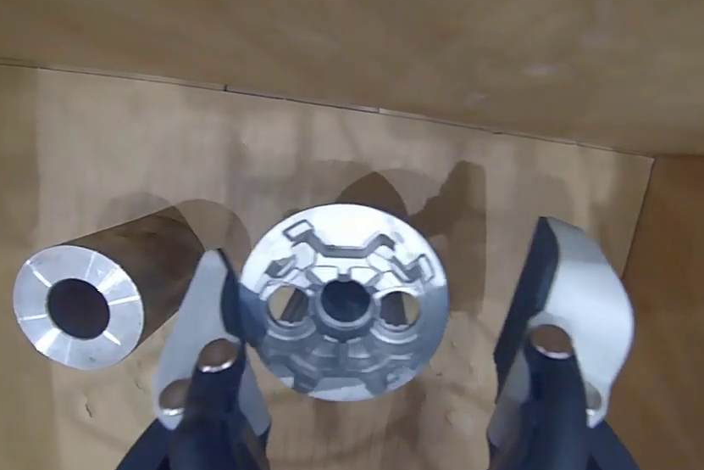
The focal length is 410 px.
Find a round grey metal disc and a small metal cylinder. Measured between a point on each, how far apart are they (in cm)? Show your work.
Round grey metal disc: at (354, 347), depth ≈ 10.9 cm
Small metal cylinder: at (91, 298), depth ≈ 12.7 cm
Offset across the image ≈ 8.5 cm
Depth offset = 12.7 − 10.9 = 1.8 cm
Total distance = √(offset across the image² + depth offset²) = √(8.5² + 1.8²) = 8.7 cm
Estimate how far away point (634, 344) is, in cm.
16.6
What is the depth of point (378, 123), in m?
0.156
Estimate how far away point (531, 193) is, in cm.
16.5
